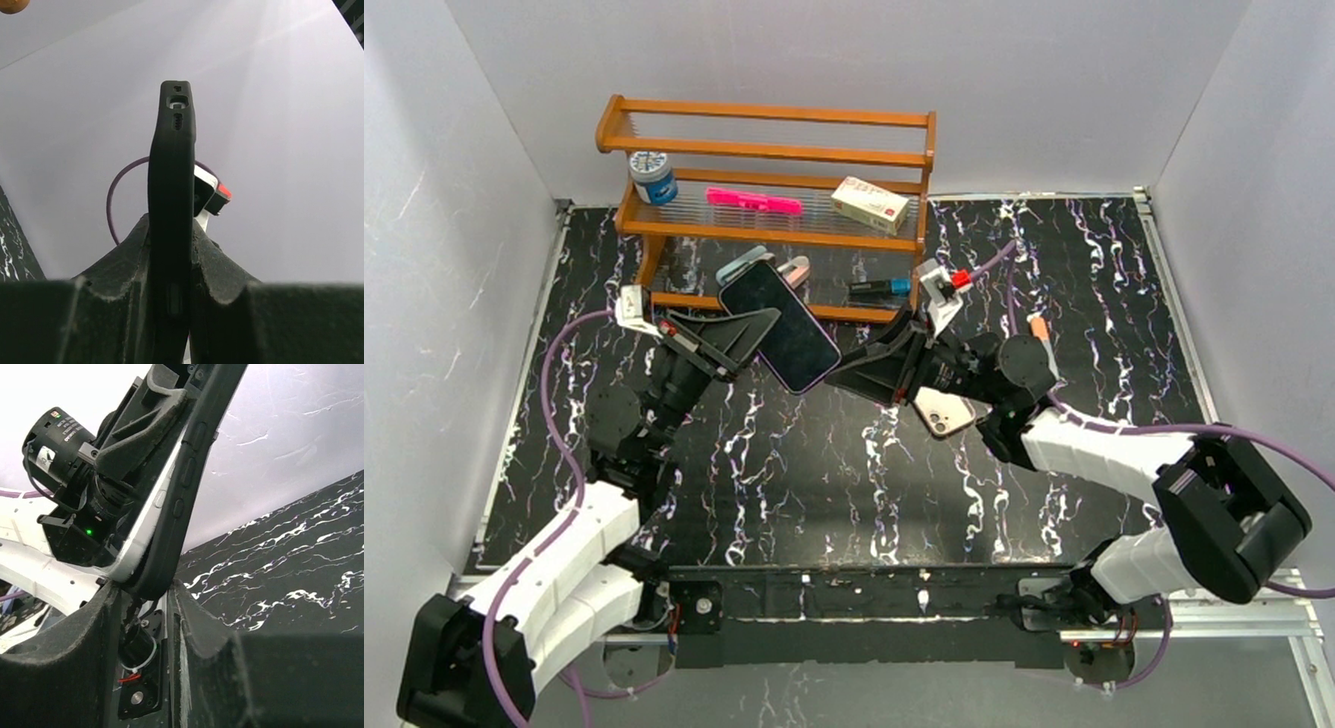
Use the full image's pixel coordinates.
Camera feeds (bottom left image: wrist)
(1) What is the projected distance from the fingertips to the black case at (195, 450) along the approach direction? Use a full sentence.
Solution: Along the gripper's pointing direction, the black case at (195, 450) lies ahead of the fingertips by 26 millimetres.
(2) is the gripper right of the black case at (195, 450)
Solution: No
